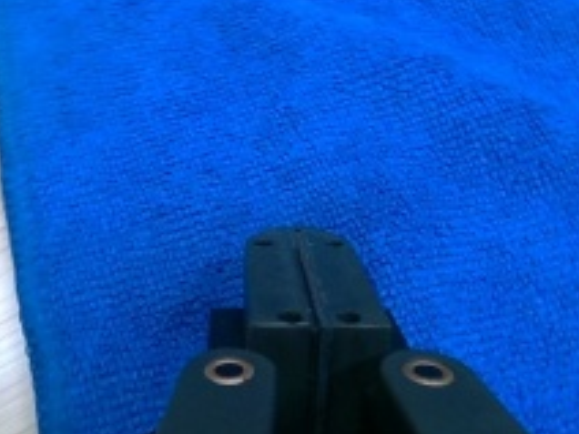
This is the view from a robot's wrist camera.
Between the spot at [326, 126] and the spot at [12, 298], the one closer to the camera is the spot at [12, 298].
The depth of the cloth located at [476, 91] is 0.15 m.
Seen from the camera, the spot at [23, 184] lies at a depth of 0.12 m.
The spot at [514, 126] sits 0.15 m from the camera.
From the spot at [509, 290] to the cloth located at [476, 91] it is 0.05 m.
